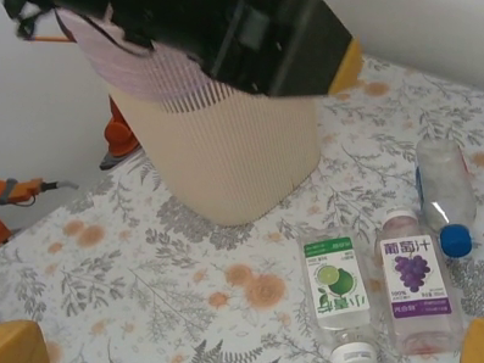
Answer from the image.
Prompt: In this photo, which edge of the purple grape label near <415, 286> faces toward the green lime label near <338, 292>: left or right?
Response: Left

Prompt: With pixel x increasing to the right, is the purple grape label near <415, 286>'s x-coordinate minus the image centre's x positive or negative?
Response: Positive

